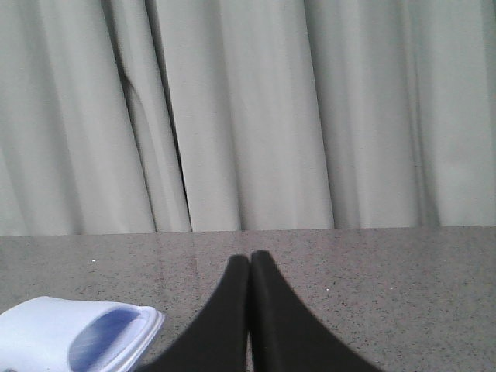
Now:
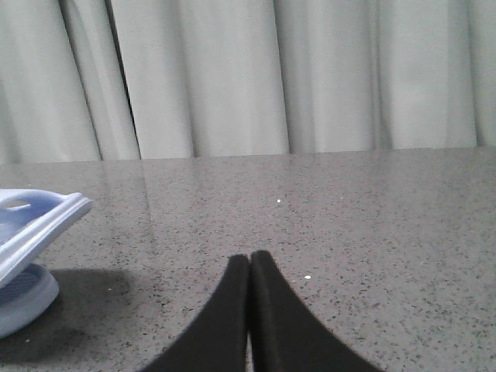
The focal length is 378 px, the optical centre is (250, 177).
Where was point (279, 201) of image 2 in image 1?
[328, 290]
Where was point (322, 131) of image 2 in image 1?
[367, 207]
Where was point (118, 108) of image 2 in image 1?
[173, 186]
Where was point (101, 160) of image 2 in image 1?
[156, 231]
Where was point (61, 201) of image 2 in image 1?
[139, 312]
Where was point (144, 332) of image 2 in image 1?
out of view
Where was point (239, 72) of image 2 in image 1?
[285, 153]
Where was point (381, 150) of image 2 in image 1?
[428, 227]
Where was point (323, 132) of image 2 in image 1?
[367, 208]
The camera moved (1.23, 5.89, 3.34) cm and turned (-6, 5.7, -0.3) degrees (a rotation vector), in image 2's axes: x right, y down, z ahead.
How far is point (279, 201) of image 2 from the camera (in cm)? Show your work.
Match in image 1: (328, 290)
Lens distortion: small
Corrected for the turn = (328, 290) rotated by (6, -5.7, 0.3) degrees = (288, 247)
Disparity in y = 247 - 201 = 46 px
Pixels from centre = 247 - 177 = 70 px
Depth = (focal length * move down - pixels from centre * move ahead) / disparity = (378 * 5.89 - 70 * 3.34) / 46 = (2226.42 - 233.8) / 46 = 1992.62 / 46 = 43.3 cm
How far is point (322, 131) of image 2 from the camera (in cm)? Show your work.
Match in image 1: (367, 207)
Lens distortion: small
Corrected for the turn = (367, 207) rotated by (6, -5.7, 0.3) degrees = (327, 168)
Disparity in y = 168 - 131 = 37 px
Pixels from centre = 168 - 177 = -9 px
Depth = (focal length * move down - pixels from centre * move ahead) / disparity = (378 * 5.89 - (-9) * 3.34) / 37 = (2226.42 - (-30.06)) / 37 = 2256.48 / 37 = 61.0 cm
